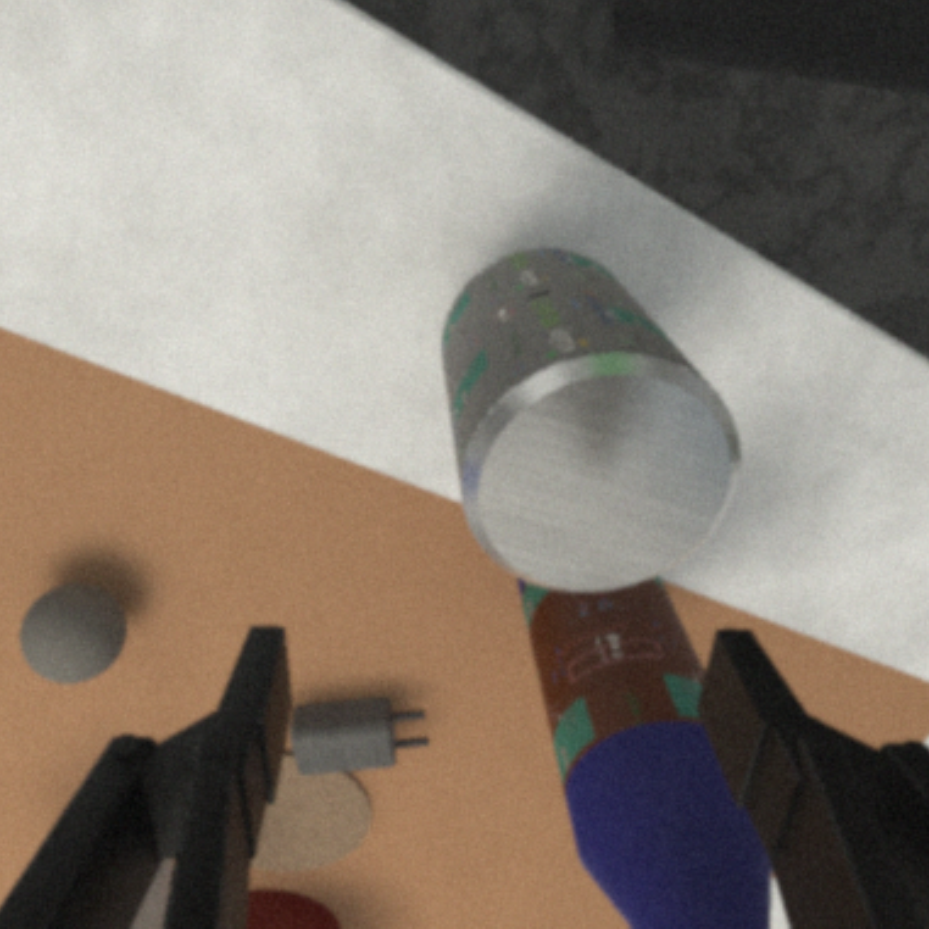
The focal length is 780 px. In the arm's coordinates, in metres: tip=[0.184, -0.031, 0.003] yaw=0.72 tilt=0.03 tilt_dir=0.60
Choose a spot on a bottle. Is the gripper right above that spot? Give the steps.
Bottle: pixel (642, 761)
Spot straight below the gripper: (474, 526)
Gap right in the image: about 0.051 m
Gap up in the image: about -0.072 m
Image right, in the arm's axes = (cos(yaw), sin(yaw)) = (cos(0.72), sin(0.72)) = (0.752, 0.659)
Image up, in the arm's axes = (-sin(yaw), cos(yaw)) = (-0.659, 0.752)
Move = gap right * image right + gap up * image up = 0.051 * (0.752, 0.659) + (-0.072) * (-0.659, 0.752) = (0.086, -0.021) m
Target = tip + move = (0.184, -0.031) + (0.086, -0.021) = (0.270, -0.052) m
Distance to move = sqrt(0.086^2 + (-0.021)^2) = 0.089 m
Lined up (within 0.02 m)? 0.089 >= 0.02, so no
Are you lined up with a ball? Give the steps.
Ball: pixel (74, 632)
Spot straight below the gripper: (474, 526)
Gap right in the image: about -0.153 m
Gap up in the image: about -0.099 m
Image right, in the arm's axes = (cos(yaw), sin(yaw)) = (cos(0.72), sin(0.72)) = (0.752, 0.659)
Image up, in the arm's axes = (-sin(yaw), cos(yaw)) = (-0.659, 0.752)
Move = gap right * image right + gap up * image up = -0.153 * (0.752, 0.659) + (-0.099) * (-0.659, 0.752) = (-0.050, -0.175) m
Target = tip + move = (0.184, -0.031) + (-0.050, -0.175) = (0.134, -0.206) m
Distance to move = sqrt((-0.050)^2 + (-0.175)^2) = 0.182 m
Lined up (within 0.02 m)? 0.182 >= 0.02, so no
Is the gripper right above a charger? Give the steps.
Charger: pixel (349, 735)
Spot straight below the gripper: (474, 526)
Gap right in the image: about -0.044 m
Gap up in the image: about -0.176 m
Image right, in the arm's axes = (cos(yaw), sin(yaw)) = (cos(0.72), sin(0.72)) = (0.752, 0.659)
Image up, in the arm's axes = (-sin(yaw), cos(yaw)) = (-0.659, 0.752)
Move = gap right * image right + gap up * image up = -0.044 * (0.752, 0.659) + (-0.176) * (-0.659, 0.752) = (0.083, -0.161) m
Target = tip + move = (0.184, -0.031) + (0.083, -0.161) = (0.267, -0.192) m
Distance to move = sqrt(0.083^2 + (-0.161)^2) = 0.181 m
Lined up (within 0.02 m)? 0.181 >= 0.02, so no
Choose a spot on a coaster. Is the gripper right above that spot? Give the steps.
Coaster: pixel (313, 820)
Spot straight below the gripper: (474, 526)
Gap right in the image: about -0.068 m
Gap up in the image: about -0.265 m
Image right, in the arm's axes = (cos(yaw), sin(yaw)) = (cos(0.72), sin(0.72)) = (0.752, 0.659)
Image up, in the arm's axes = (-sin(yaw), cos(yaw)) = (-0.659, 0.752)
Move = gap right * image right + gap up * image up = -0.068 * (0.752, 0.659) + (-0.265) * (-0.659, 0.752) = (0.123, -0.244) m
Target = tip + move = (0.184, -0.031) + (0.123, -0.244) = (0.307, -0.275) m
Distance to move = sqrt(0.123^2 + (-0.244)^2) = 0.273 m
Lined up (within 0.02 m)? 0.273 >= 0.02, so no
